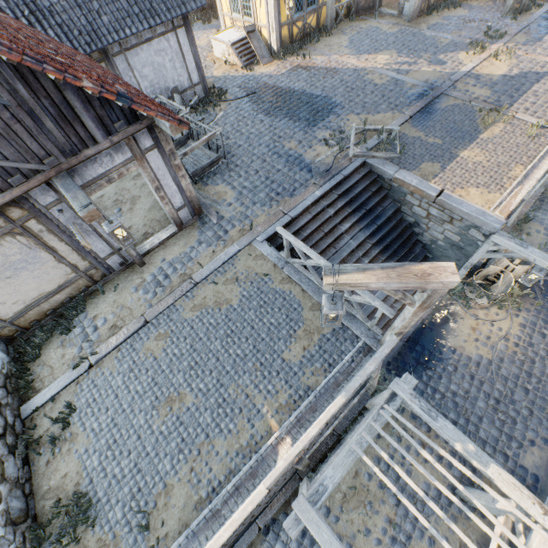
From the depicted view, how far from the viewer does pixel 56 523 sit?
186 inches

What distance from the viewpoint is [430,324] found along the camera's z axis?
9109 millimetres

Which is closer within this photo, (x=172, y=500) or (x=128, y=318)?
(x=172, y=500)

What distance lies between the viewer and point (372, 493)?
704cm

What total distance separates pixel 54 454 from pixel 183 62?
12.3m

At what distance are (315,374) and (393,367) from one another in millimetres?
4243

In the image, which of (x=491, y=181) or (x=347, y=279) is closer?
(x=347, y=279)

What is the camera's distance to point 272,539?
6785mm

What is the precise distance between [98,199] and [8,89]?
548 centimetres

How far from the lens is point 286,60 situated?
499 inches

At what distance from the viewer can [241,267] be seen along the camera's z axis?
7.04 m

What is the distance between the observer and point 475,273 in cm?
986

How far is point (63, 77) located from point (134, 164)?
2.24 m

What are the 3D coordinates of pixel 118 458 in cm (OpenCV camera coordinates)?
(-290, 345, 512)

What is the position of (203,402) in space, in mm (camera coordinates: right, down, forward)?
(-1412, 2576, 5477)

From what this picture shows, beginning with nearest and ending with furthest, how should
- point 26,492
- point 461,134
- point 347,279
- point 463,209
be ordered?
point 347,279
point 26,492
point 463,209
point 461,134

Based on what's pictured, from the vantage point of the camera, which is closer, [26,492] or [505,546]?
[505,546]

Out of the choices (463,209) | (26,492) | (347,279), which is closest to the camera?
(347,279)

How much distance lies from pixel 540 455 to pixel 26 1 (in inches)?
693

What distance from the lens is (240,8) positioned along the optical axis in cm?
1274

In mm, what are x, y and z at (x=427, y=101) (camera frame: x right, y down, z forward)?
(5526, -6203, 9852)

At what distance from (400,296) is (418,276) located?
57 centimetres

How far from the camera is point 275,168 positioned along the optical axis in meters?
8.89
